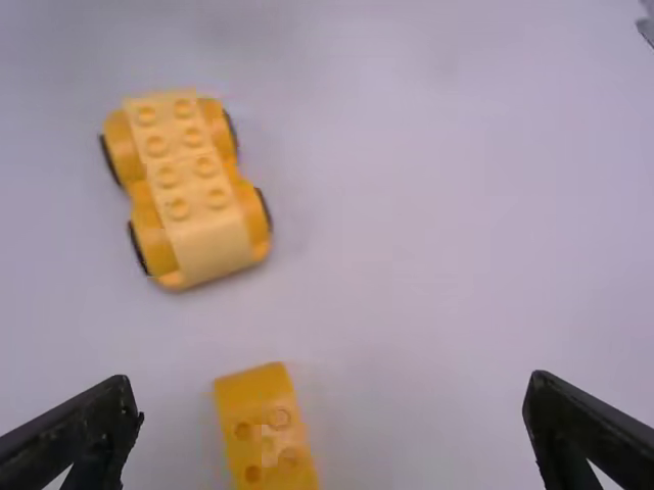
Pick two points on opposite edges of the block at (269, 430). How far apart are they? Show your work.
Real span: about 3.2 cm
Edges: (223, 441), (304, 423)
Span in the image = sqrt((304 - 223)^2 + (441 - 423)^2) = 83 px
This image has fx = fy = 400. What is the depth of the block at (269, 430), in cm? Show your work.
Distance = focal length * real span / span in the image = 400 * 3.2 / 83 = 15.4 cm
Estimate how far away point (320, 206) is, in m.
0.224
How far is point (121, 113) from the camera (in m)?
0.178
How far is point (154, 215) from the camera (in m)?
0.167
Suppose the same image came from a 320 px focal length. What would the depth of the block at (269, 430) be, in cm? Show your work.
Distance = focal length * real span / span in the image = 320 * 3.2 / 83 = 12.3 cm
